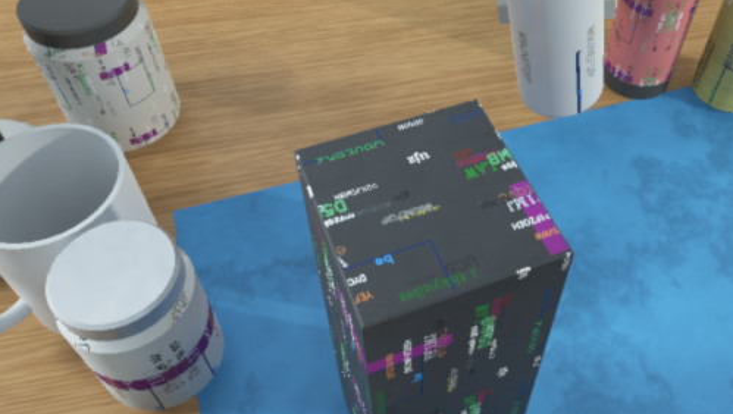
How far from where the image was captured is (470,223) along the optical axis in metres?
0.224

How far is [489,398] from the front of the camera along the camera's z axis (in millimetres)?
288

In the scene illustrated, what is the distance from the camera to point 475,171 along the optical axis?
23.7 cm

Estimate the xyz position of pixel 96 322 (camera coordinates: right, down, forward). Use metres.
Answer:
(-0.122, 0.052, 0.344)

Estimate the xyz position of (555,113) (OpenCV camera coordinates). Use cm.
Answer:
(11.7, -5.7, 43.0)

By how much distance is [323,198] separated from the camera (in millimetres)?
233

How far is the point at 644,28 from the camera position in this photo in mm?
491

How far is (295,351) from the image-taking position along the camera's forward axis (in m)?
0.434

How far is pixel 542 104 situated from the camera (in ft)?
1.405

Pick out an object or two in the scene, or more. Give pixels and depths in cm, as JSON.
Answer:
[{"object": "jar", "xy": [135, 313], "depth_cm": 34.5}]

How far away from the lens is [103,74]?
474 mm
